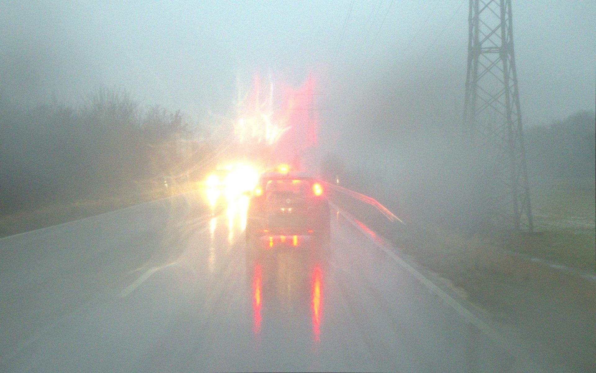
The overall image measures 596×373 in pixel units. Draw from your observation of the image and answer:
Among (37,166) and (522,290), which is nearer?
(522,290)

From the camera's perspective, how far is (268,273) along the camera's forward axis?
19550 mm

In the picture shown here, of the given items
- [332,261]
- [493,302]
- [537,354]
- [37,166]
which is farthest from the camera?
[37,166]

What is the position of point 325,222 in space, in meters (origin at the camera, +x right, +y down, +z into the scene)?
(0.54, 0.73, 19.64)

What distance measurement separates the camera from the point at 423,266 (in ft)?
53.5

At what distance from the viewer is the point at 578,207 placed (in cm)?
853

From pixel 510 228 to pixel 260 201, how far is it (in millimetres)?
12986

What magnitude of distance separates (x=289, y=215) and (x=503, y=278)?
6.31 metres

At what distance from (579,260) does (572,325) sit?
2.45 m

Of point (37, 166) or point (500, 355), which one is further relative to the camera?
point (37, 166)

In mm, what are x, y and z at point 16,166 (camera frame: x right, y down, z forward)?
(-10133, -583, 38538)

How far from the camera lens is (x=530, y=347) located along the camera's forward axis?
30.8ft

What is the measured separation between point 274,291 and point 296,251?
0.83 m

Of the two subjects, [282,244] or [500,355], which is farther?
[282,244]

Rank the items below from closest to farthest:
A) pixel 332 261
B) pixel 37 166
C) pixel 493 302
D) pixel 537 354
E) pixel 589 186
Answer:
pixel 589 186 → pixel 537 354 → pixel 493 302 → pixel 332 261 → pixel 37 166

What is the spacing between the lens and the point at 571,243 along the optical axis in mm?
8413

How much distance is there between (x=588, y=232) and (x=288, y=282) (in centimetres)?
1149

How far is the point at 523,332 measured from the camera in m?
10.2

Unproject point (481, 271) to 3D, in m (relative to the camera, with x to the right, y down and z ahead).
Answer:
(2.68, 1.26, 15.33)

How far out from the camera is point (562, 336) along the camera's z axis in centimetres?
948

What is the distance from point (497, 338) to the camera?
9.72 metres

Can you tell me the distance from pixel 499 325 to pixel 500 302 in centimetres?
150

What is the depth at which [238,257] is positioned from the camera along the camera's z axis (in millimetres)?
19509
